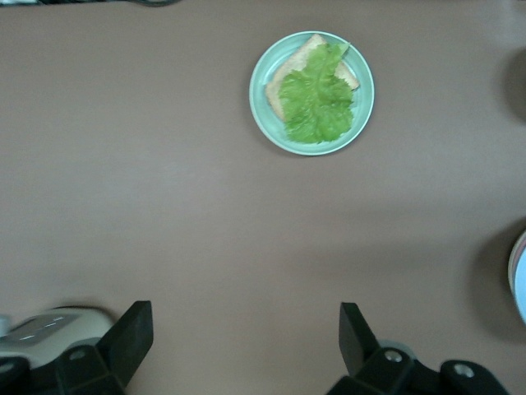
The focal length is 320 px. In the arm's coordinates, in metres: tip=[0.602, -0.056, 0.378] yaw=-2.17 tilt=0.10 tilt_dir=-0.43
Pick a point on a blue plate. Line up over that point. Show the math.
Blue plate: at (271, 125)
Going straight down, the gripper lands at: (264, 240)
Error right in the picture ~ 0.016 m
Error up in the picture ~ 0.189 m
Picture right, in the arm's axes = (cos(yaw), sin(yaw)) = (cos(-2.17), sin(-2.17)) = (-0.564, -0.826)
Picture up, in the arm's axes = (-sin(yaw), cos(yaw)) = (0.826, -0.564)
Move = error right * picture right + error up * picture up = 0.016 * (-0.564, -0.826) + 0.189 * (0.826, -0.564) = (0.147, -0.120) m
New position = tip + move = (0.602, -0.056) + (0.147, -0.120) = (0.749, -0.176) m
Distance to move = sqrt(0.147**2 + (-0.120)**2) = 0.190 m
Lined up before the move (within 0.02 m)? 0.190 >= 0.02, so no
